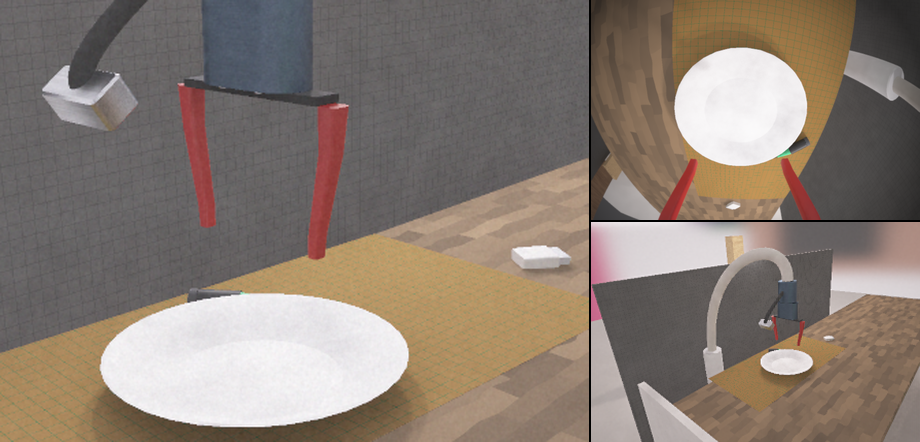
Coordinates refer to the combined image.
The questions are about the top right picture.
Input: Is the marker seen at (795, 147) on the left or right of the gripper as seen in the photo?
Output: Right
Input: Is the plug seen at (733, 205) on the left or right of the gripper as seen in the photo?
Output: Left
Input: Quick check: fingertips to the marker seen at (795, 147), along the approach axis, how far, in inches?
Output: About 3.6 in
